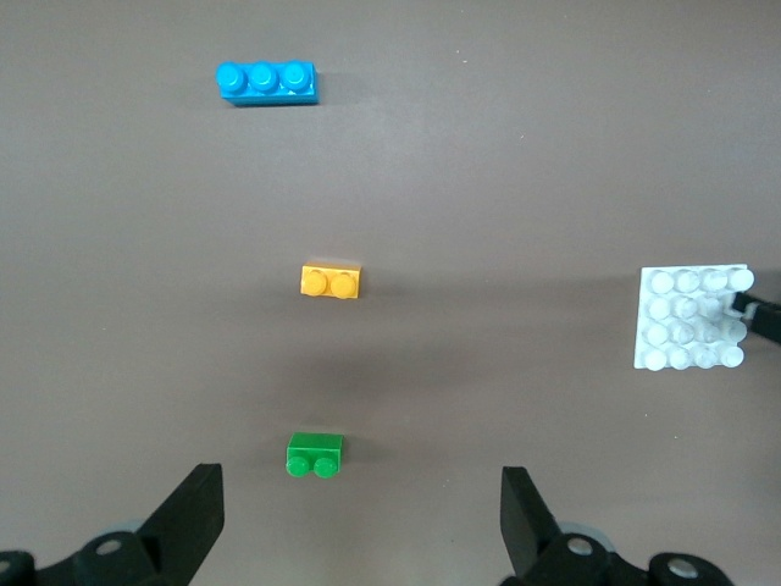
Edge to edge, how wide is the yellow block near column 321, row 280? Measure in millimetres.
35 millimetres
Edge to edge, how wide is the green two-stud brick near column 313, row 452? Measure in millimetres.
63 millimetres
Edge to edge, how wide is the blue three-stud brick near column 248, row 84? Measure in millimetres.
41 millimetres
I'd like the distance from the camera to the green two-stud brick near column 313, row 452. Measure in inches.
22.0 inches
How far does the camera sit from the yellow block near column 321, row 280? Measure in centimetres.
50.9 centimetres
